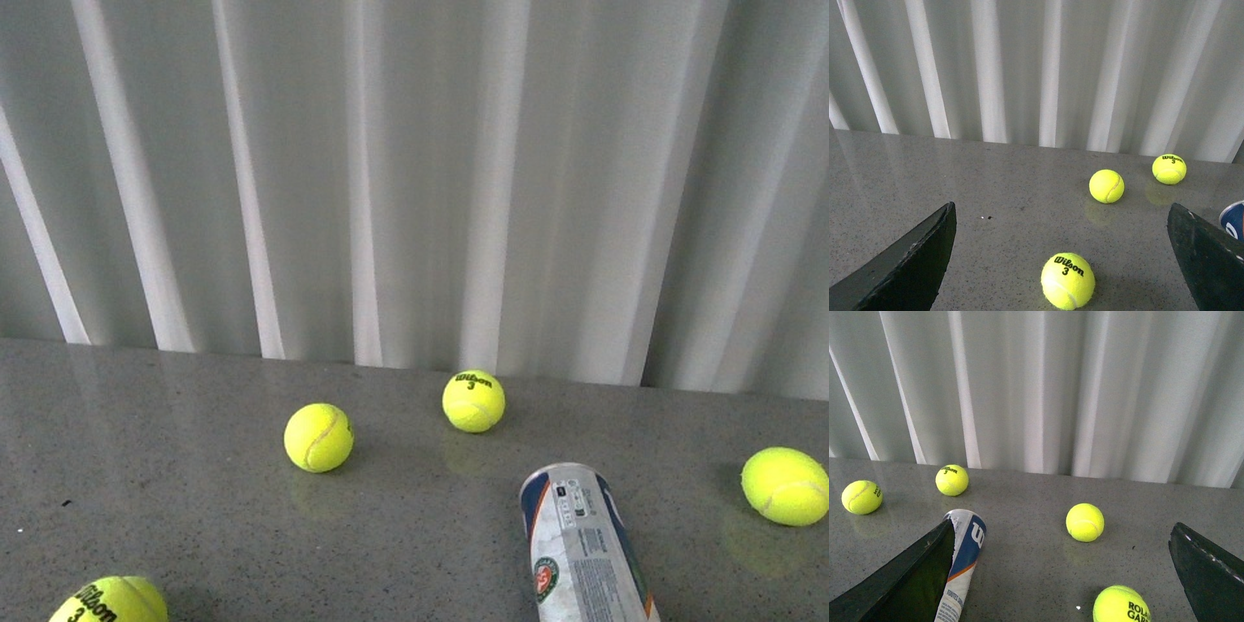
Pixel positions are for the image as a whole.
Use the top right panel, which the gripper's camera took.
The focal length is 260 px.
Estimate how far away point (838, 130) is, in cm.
74.4
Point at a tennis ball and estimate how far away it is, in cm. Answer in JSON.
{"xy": [1067, 280], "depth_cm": 30.7}
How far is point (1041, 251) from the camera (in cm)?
40.7
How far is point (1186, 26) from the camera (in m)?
0.524
